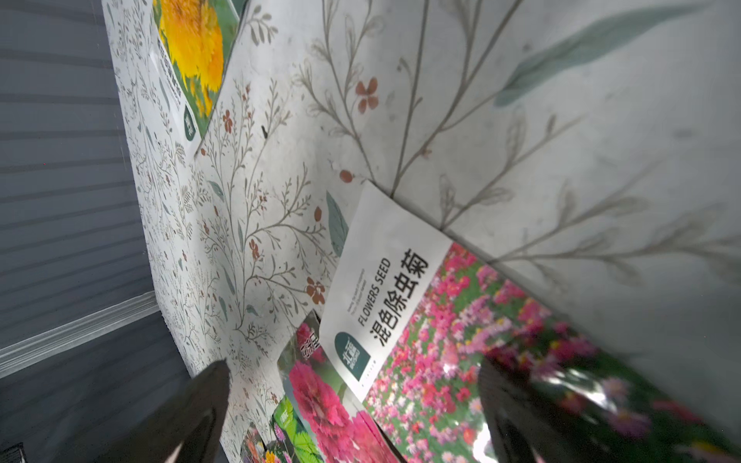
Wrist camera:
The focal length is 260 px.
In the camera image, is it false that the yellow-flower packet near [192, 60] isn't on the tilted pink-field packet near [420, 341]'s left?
yes
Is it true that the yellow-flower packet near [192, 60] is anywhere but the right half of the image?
yes
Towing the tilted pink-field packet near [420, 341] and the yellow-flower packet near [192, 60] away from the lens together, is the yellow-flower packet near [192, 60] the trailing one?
no
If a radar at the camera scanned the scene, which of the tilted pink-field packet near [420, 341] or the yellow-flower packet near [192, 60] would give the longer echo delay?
the yellow-flower packet
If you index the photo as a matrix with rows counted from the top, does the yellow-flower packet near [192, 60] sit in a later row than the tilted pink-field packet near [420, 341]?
no
